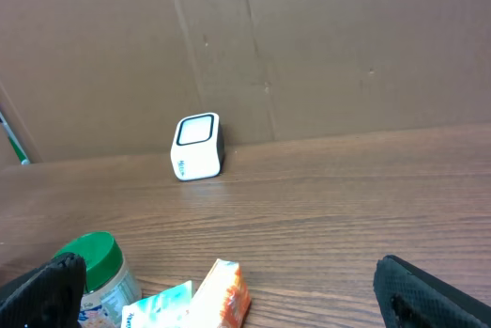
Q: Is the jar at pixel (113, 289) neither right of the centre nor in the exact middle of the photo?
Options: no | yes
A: yes
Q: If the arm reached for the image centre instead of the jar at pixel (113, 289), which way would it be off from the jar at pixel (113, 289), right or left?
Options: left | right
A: right
